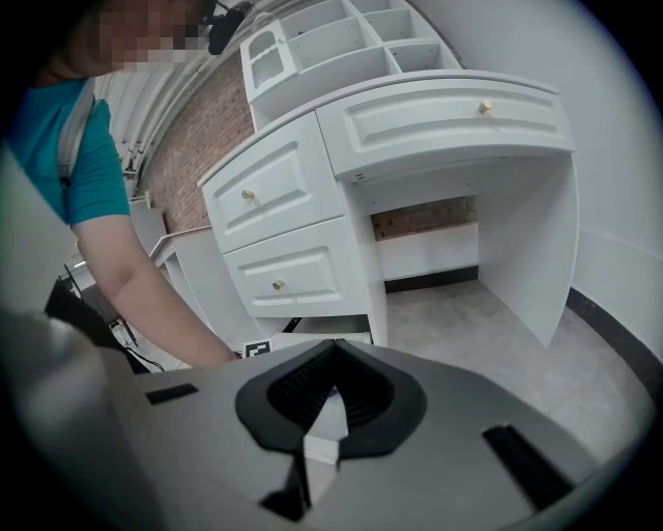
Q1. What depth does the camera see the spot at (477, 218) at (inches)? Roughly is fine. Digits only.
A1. 27

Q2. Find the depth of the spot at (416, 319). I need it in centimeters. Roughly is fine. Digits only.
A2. 68

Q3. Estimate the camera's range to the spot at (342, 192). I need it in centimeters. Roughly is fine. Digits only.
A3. 27

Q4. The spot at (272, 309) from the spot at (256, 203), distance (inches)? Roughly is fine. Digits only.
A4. 11

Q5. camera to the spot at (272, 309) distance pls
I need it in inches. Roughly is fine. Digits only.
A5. 17

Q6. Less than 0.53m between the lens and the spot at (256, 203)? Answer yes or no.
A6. yes

